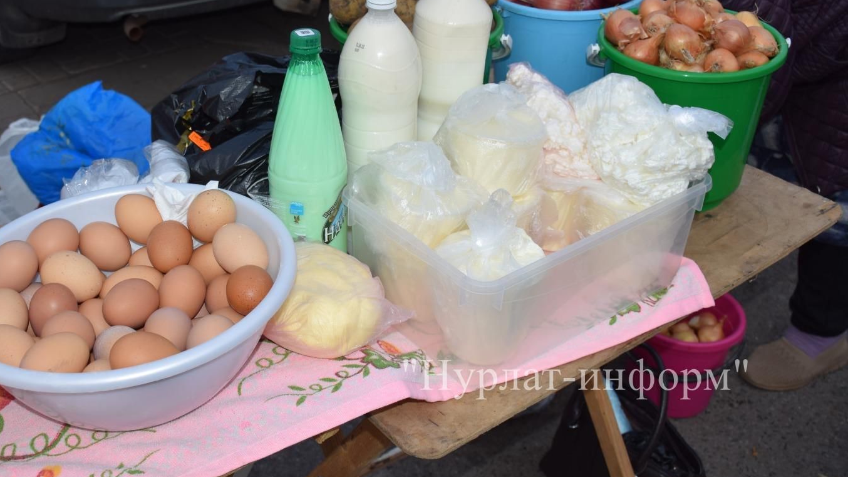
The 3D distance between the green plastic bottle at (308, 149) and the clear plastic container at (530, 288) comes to 1.0 ft.
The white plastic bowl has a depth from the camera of 3.5 ft.
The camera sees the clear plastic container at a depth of 4.0 ft.
